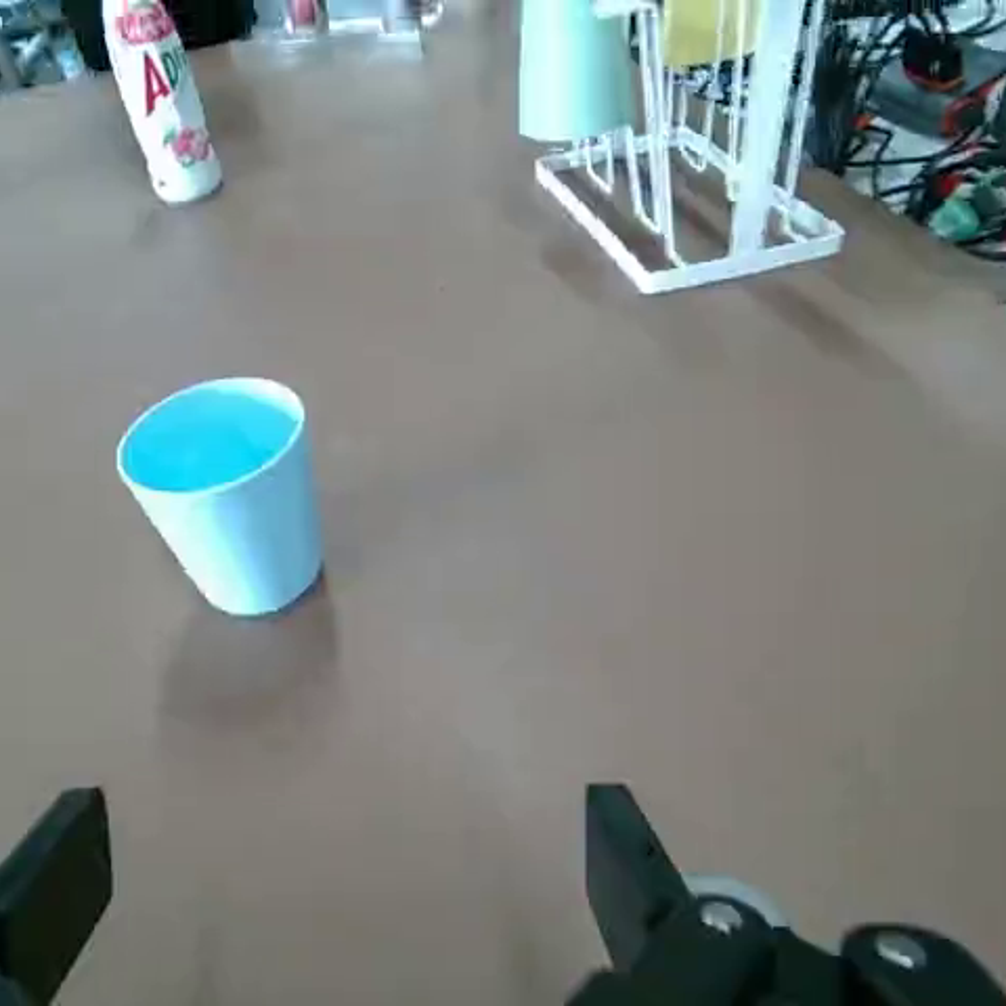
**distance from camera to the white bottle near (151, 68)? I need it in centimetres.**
~68.1cm

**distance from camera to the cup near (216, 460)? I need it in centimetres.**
~36.4cm

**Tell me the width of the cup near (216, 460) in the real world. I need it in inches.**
~2.7in

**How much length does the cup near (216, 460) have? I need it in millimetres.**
~100mm

